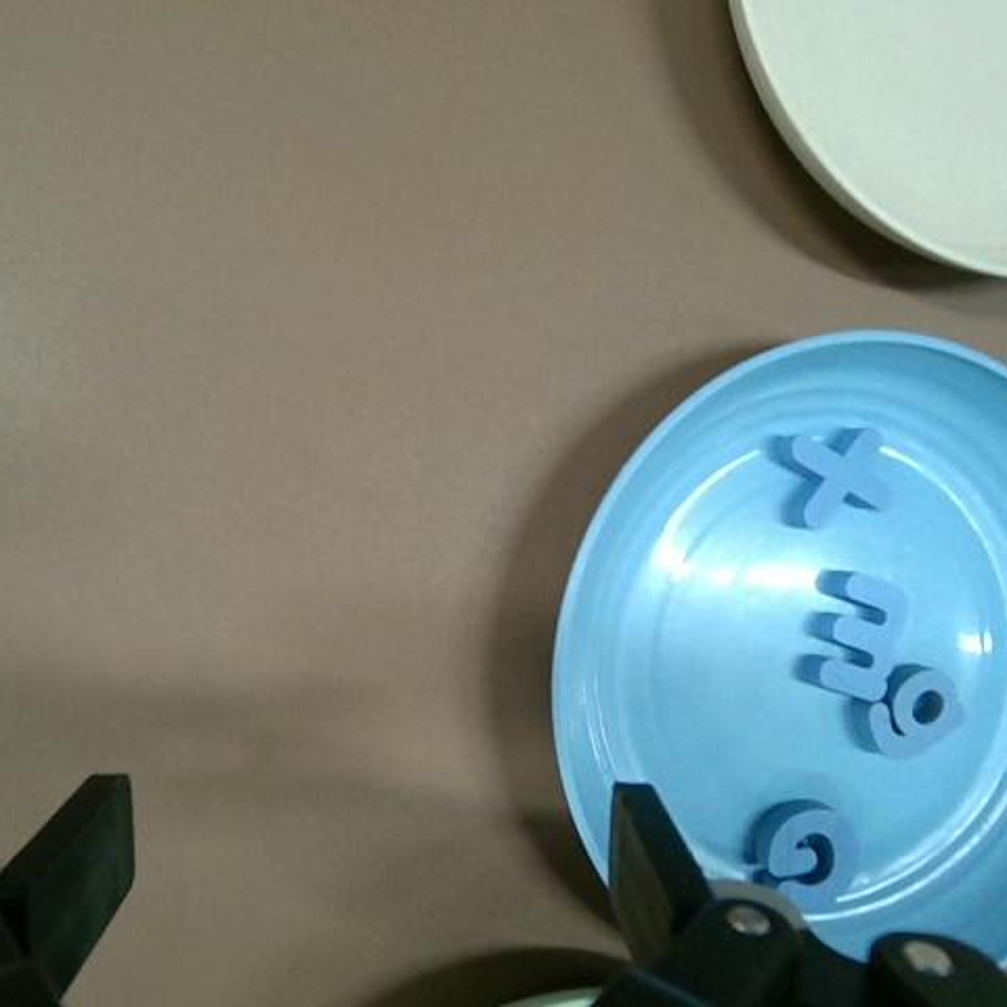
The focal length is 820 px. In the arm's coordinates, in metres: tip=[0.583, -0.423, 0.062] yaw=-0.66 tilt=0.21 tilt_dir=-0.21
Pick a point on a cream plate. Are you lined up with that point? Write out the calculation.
Cream plate: at (943, 126)
Where the gripper would land: (343, 733)
Error right in the picture ≈ 0.196 m
Error up in the picture ≈ 0.183 m
Picture right, in the arm's axes = (cos(yaw), sin(yaw)) = (cos(-0.66), sin(-0.66)) = (0.790, -0.613)
Picture up, in the arm's axes = (-sin(yaw), cos(yaw)) = (0.613, 0.790)
Move = error right * picture right + error up * picture up = 0.196 * (0.790, -0.613) + 0.183 * (0.613, 0.790) = (0.267, 0.024) m
Goal = tip + move = (0.583, -0.423) + (0.267, 0.024) = (0.850, -0.399) m
Length of the move = sqrt(0.267^2 + 0.024^2) = 0.268 m
Lined up (within 0.02 m)? 0.268 >= 0.02, so no
